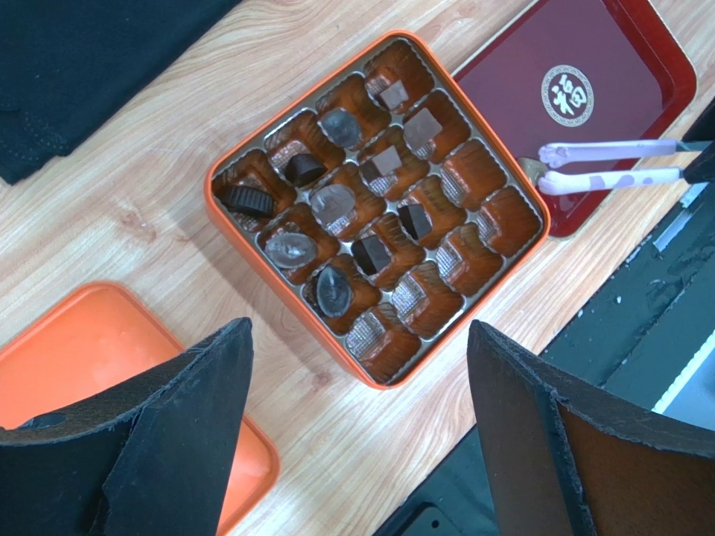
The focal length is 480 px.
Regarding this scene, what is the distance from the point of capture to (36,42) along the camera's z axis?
30.9cm

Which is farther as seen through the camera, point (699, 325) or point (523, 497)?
point (699, 325)

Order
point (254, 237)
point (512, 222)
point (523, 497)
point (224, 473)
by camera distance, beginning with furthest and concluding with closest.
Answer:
point (512, 222) → point (254, 237) → point (224, 473) → point (523, 497)

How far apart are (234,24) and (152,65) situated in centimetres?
6.8

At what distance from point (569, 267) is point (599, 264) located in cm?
3.2

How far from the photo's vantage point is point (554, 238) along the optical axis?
41.9cm

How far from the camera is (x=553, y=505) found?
0.080 m

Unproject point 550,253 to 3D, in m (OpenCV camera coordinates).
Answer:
(0.168, -0.013, 0.418)

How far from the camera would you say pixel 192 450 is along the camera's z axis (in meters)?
0.095

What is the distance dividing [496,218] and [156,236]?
244 millimetres

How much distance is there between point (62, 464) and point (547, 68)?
465 mm

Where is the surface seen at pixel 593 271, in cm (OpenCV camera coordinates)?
(21.1, 0.3, 42.9)

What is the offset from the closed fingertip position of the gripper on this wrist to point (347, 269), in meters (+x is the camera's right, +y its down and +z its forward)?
(-0.008, -0.019, 0.185)

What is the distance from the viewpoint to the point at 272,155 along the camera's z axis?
1.068 feet

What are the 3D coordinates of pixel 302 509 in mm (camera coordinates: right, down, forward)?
(-40, 176, 349)

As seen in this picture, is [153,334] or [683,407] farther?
[683,407]

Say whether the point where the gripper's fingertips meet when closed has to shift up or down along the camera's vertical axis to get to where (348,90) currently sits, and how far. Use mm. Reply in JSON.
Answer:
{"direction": "up", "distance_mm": 140}

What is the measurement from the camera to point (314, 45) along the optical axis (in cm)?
36.9

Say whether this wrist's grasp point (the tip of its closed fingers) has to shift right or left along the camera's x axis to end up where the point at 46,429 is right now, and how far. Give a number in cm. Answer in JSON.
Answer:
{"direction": "left", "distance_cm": 4.4}

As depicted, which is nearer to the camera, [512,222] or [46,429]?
[46,429]

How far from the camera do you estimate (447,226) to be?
35.5cm

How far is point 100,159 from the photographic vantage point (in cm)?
32.4

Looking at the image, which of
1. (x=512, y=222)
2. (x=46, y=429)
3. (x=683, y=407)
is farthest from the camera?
(x=683, y=407)

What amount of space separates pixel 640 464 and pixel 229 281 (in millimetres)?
314

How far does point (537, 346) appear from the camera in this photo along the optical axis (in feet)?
1.345

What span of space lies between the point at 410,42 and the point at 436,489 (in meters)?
0.334

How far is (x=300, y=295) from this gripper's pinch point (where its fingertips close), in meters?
0.153
